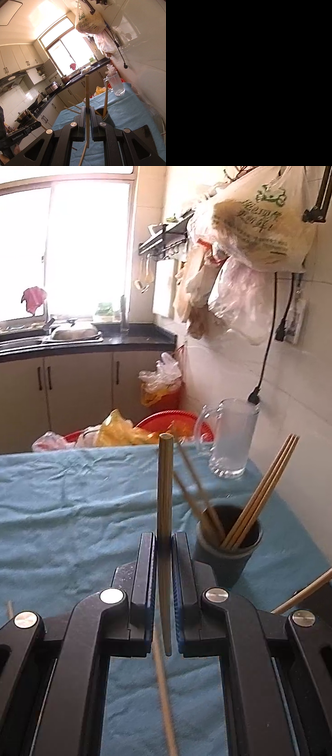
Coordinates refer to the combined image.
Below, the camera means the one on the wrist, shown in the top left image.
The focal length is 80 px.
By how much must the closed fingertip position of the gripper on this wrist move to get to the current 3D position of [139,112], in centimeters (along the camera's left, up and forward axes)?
(-25.1, -8.8, 14.7)

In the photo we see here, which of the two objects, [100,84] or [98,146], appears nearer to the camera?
[98,146]

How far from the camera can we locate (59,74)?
226.0cm

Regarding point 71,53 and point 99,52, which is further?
point 71,53

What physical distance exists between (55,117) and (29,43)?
2.337 metres

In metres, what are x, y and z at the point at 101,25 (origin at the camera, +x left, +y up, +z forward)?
(-0.121, 0.414, 0.434)

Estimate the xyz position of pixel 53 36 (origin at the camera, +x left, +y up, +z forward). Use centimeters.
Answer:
(91.4, 142.5, 196.6)

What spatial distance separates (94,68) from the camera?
159.5 centimetres

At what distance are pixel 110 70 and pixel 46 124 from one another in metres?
1.439

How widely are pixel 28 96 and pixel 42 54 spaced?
1.319 meters

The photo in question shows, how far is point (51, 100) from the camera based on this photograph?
155.9cm

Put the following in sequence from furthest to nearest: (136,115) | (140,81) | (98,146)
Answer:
(140,81) > (136,115) > (98,146)

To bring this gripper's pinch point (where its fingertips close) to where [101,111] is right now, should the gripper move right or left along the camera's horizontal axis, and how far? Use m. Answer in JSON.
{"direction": "right", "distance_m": 0.078}

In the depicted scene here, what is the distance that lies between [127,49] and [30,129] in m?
0.639

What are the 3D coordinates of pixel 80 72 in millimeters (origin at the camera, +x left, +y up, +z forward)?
(56, 281, 2062)

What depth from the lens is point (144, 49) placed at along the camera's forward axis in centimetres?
24.9

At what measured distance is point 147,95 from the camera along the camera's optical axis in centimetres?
43.1

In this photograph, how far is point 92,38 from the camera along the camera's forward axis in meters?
1.539

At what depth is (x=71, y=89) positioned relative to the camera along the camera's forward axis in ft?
5.706

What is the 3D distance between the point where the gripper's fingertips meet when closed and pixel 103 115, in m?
0.218

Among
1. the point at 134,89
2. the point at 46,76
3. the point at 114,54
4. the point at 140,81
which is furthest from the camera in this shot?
the point at 46,76

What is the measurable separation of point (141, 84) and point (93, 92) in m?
1.224

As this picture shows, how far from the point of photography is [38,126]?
0.176m

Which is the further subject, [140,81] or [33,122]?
[33,122]

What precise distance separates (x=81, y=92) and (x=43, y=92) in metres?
1.086

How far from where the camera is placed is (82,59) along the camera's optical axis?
81.81 inches

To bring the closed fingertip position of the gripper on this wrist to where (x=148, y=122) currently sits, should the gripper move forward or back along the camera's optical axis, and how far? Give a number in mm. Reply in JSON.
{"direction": "forward", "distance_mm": 69}
